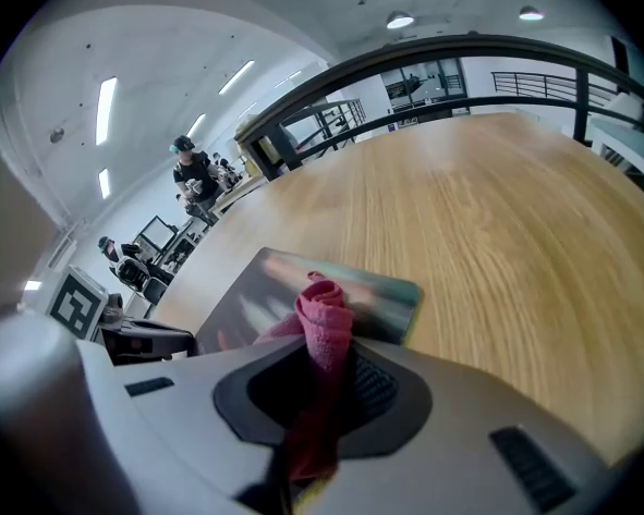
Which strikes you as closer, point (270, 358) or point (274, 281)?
point (270, 358)

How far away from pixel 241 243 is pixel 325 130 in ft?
5.888

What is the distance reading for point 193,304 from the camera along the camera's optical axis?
273 millimetres

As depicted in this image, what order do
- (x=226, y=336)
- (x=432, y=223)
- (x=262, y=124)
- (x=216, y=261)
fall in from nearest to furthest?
(x=432, y=223)
(x=226, y=336)
(x=216, y=261)
(x=262, y=124)

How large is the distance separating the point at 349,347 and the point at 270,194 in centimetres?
50.8

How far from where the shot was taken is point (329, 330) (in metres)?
0.086

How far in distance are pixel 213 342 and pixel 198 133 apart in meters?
6.838

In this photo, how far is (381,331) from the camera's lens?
0.343 feet

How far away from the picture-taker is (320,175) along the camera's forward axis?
379mm

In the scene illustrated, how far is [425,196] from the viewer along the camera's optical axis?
16.8 cm

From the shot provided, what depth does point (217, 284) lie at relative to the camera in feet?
0.882

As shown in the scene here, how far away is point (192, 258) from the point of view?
50.3cm

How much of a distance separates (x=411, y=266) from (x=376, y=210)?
95 mm

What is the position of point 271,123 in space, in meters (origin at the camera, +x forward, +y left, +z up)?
(0.546, 0.210, 0.550)

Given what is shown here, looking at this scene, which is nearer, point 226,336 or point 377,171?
point 226,336

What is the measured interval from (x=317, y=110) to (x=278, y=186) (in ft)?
4.933

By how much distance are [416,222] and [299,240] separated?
0.504ft

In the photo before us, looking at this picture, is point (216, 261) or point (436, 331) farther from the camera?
point (216, 261)

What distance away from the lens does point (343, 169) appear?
1.120 feet

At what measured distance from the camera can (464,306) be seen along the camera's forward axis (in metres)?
0.086

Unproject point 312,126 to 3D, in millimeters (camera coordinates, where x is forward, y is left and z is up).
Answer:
(3842, 297, 3653)

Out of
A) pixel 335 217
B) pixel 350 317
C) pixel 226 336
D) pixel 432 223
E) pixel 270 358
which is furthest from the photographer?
pixel 335 217

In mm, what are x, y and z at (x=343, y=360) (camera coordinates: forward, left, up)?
(83, -12, -58)
